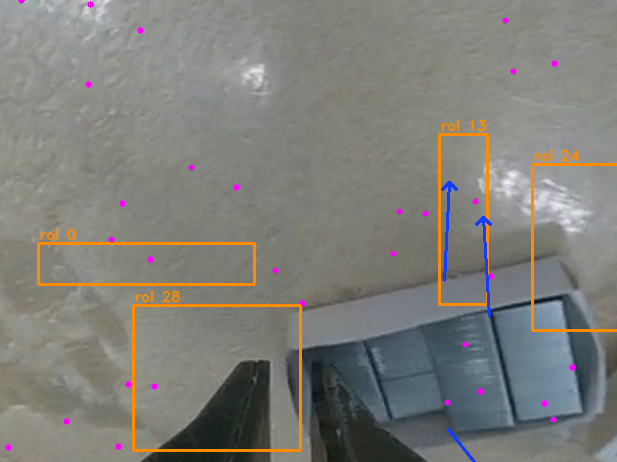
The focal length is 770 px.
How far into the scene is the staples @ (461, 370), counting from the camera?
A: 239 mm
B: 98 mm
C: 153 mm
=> C
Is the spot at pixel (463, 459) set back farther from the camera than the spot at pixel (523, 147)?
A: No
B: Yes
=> B
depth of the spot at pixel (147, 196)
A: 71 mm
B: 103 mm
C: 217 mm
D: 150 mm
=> D
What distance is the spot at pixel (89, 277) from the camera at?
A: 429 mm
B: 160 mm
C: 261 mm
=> B
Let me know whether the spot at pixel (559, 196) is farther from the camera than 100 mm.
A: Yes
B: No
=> A
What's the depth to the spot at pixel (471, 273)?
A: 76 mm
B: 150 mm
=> B
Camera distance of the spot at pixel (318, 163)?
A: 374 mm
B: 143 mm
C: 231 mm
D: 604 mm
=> B
